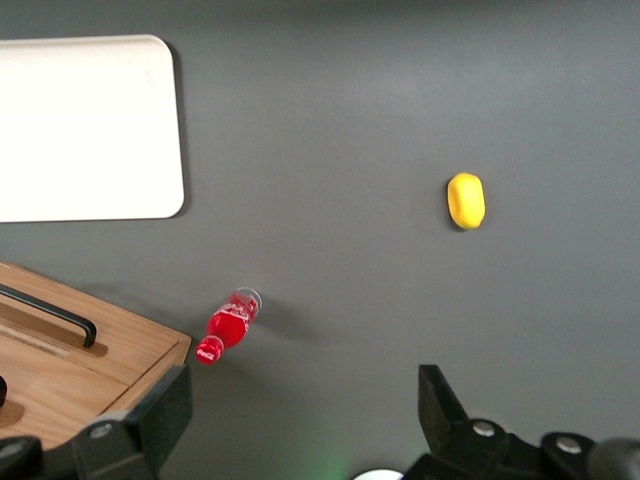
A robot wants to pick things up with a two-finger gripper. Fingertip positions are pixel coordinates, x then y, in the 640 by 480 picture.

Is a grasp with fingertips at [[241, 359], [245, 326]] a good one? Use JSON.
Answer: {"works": false, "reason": "misses"}

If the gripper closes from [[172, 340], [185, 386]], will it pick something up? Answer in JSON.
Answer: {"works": false, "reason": "misses"}

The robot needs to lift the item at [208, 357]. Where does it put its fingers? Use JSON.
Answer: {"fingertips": [[197, 332], [230, 354]]}

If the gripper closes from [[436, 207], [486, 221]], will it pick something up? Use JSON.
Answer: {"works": true}

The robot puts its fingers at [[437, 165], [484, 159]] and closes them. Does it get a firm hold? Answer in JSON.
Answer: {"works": false, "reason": "misses"}

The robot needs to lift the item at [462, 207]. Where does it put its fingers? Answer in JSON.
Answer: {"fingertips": [[437, 200], [489, 197]]}

